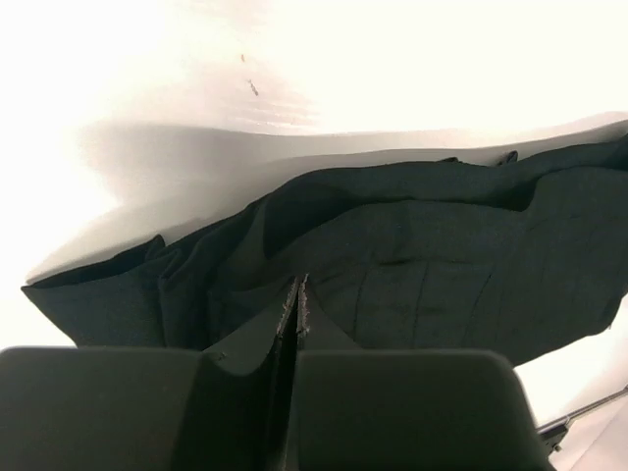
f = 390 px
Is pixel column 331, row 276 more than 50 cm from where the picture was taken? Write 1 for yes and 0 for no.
0
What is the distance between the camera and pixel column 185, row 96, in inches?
approximately 5.5 in
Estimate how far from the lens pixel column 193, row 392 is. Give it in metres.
approximately 0.033 m
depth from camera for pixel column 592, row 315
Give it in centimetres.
approximately 36.4 cm
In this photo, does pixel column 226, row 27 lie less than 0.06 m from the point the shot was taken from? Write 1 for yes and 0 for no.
0
